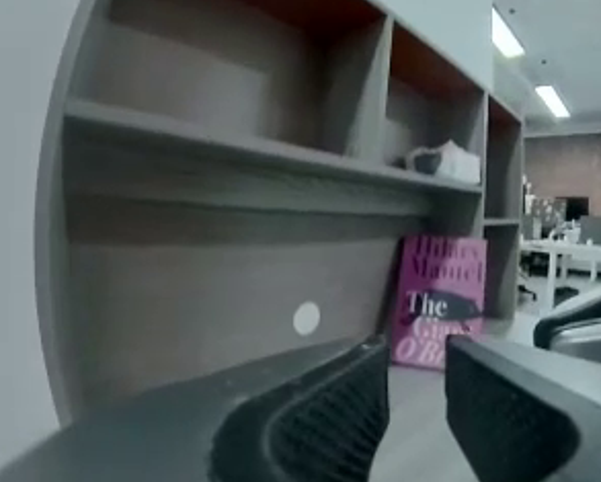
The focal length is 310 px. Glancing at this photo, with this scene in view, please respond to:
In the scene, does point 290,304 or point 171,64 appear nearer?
point 171,64

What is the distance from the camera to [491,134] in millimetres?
701

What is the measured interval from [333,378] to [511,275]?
0.811 meters

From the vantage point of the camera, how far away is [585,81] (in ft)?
7.524

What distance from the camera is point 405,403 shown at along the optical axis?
445mm

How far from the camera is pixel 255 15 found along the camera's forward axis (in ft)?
1.221

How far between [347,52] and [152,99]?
266mm

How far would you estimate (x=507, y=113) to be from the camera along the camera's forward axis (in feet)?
1.925

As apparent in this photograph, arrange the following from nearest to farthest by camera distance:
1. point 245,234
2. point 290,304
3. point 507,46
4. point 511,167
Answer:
point 245,234, point 290,304, point 511,167, point 507,46

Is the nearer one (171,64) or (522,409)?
(522,409)

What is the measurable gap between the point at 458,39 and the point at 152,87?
30.17 inches

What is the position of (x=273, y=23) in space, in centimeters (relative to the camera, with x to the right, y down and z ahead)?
(-5.7, -30.2, 38.8)

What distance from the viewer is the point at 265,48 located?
1.284 ft

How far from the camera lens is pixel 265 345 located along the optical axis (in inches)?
18.43

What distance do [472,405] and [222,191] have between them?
1.166 ft

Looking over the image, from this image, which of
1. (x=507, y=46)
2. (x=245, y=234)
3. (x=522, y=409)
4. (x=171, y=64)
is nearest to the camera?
(x=522, y=409)

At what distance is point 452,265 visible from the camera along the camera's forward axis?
532 mm

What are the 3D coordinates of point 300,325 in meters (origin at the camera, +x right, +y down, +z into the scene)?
(-0.003, 0.130, 0.498)

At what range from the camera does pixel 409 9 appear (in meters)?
0.532

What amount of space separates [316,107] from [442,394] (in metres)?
0.498

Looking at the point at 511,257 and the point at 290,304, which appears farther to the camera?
the point at 511,257

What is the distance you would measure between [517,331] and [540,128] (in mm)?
4407

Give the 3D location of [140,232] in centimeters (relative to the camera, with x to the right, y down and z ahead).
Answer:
(-18.0, -0.5, 35.8)
